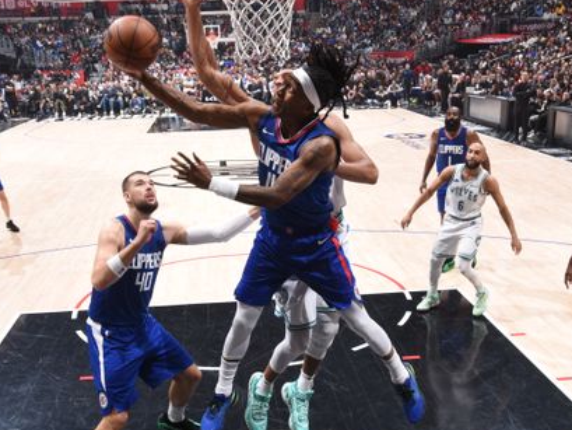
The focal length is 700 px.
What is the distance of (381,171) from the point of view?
44.9 feet

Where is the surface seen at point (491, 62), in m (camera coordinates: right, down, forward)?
(7.93, -5.85, 27.85)

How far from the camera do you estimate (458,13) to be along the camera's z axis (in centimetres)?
3371

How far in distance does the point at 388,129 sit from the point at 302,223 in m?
17.1

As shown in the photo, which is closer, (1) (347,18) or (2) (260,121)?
(2) (260,121)

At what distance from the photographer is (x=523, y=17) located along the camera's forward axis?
1265 inches

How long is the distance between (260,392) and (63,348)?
2.40m

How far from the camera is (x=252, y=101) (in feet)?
13.0

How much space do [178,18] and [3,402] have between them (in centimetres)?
3023

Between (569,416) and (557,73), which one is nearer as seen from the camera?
(569,416)

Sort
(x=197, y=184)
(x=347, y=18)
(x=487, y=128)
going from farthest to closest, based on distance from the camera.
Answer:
(x=347, y=18), (x=487, y=128), (x=197, y=184)

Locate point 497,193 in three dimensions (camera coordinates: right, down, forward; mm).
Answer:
(1813, -174, 6115)

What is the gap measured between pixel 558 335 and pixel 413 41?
3014cm

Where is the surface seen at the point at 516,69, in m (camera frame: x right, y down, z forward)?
(8.03, -5.04, 25.13)

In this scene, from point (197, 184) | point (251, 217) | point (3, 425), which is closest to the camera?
point (197, 184)

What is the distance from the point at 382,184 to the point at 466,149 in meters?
5.65

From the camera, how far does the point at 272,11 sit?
10732mm

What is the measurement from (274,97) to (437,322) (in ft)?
11.3

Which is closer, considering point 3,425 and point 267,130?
point 267,130

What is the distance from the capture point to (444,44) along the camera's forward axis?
33594 mm

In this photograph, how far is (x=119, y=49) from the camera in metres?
3.60

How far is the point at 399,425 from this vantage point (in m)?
4.64

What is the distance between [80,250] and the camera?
29.4 feet
